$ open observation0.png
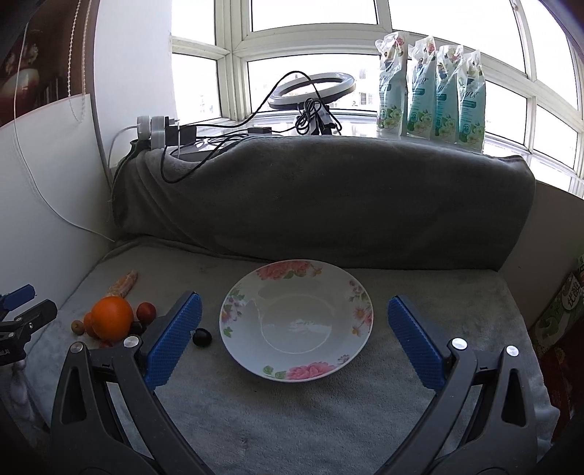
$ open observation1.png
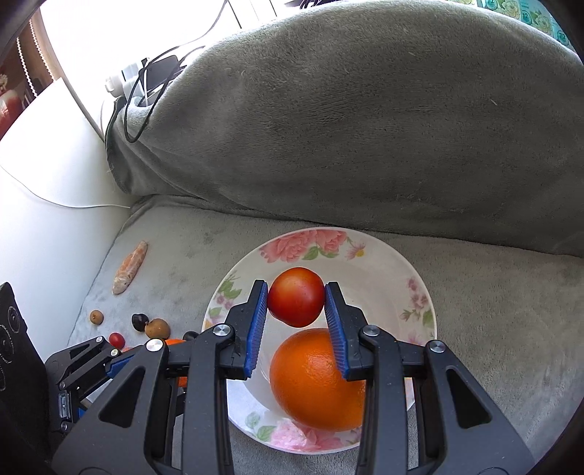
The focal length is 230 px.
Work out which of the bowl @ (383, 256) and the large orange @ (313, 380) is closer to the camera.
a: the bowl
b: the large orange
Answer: b: the large orange
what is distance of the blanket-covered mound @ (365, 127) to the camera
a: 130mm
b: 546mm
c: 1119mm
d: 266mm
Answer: a: 130mm
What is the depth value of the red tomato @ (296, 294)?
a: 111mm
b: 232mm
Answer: a: 111mm
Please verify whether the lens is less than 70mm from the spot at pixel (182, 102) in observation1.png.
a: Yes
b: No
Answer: b: No
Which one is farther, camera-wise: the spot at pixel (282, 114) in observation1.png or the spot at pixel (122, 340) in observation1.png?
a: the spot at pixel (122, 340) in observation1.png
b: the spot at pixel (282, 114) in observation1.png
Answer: a: the spot at pixel (122, 340) in observation1.png
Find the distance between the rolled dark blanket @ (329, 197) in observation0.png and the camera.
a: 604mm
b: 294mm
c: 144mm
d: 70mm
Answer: b: 294mm
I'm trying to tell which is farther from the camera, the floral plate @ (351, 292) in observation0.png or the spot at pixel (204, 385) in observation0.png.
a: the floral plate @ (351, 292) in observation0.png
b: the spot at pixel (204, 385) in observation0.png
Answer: a: the floral plate @ (351, 292) in observation0.png
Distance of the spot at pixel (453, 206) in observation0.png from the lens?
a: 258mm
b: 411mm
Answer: a: 258mm
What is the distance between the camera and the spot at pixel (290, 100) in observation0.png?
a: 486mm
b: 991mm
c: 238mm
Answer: a: 486mm
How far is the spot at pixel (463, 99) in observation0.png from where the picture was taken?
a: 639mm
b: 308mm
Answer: b: 308mm
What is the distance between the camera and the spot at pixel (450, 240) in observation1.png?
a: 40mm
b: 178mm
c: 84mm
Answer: b: 178mm
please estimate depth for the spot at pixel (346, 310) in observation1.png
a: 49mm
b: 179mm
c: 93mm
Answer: c: 93mm
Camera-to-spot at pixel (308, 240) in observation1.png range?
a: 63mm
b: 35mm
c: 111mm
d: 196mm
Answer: d: 196mm
